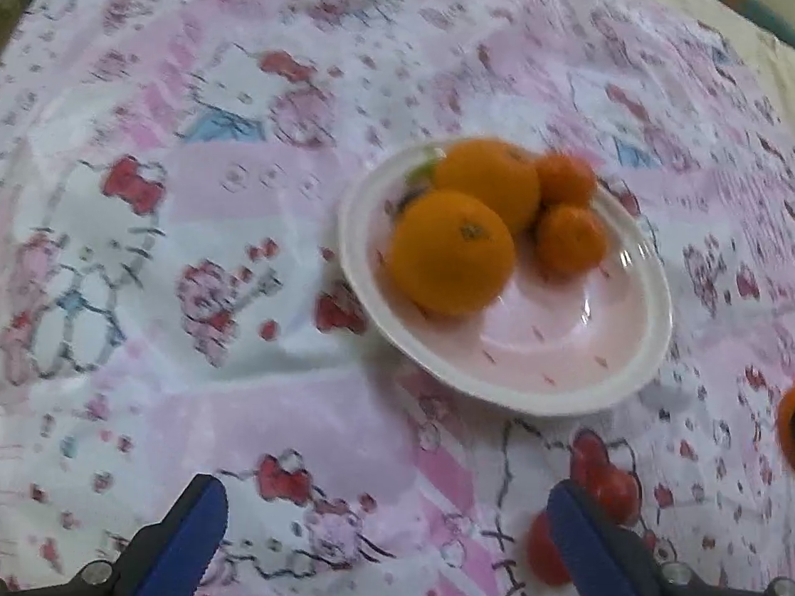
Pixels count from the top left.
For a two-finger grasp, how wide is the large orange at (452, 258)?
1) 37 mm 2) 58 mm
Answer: 2) 58 mm
